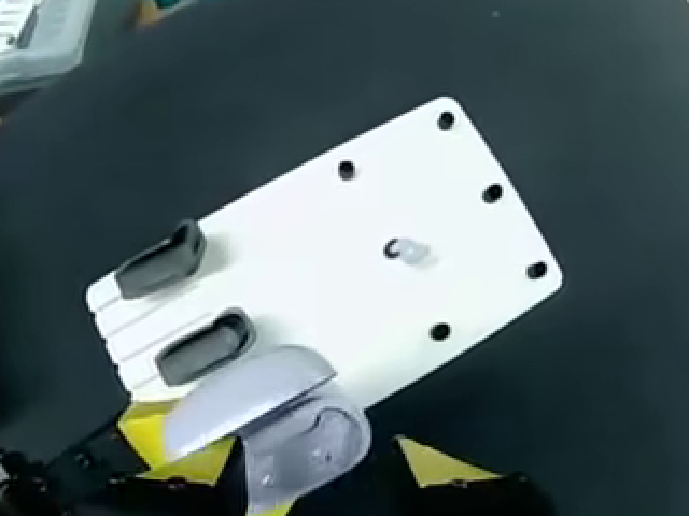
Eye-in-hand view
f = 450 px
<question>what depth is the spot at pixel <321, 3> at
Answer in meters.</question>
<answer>~0.332 m</answer>
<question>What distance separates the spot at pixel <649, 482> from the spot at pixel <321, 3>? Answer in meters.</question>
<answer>~0.478 m</answer>
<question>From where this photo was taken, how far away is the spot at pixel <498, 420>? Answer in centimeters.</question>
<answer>~28.3 cm</answer>
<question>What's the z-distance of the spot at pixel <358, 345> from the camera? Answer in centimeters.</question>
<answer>~28.2 cm</answer>
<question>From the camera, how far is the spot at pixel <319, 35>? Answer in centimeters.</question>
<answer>~32.6 cm</answer>
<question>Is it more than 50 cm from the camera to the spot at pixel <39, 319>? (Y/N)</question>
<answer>N</answer>
